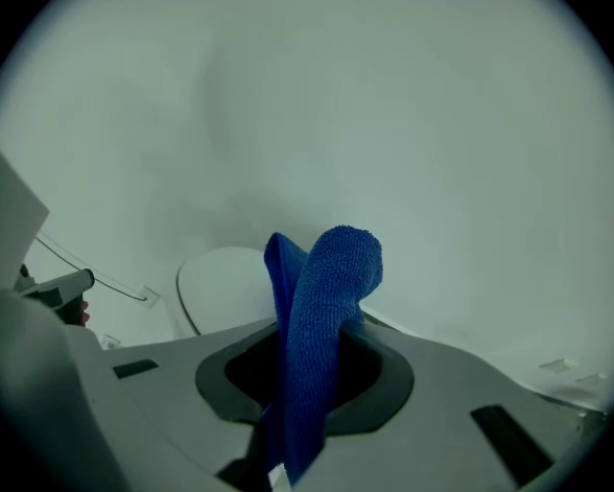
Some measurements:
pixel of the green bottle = Not in the image.
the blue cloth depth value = 8 cm.
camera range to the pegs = Not visible.
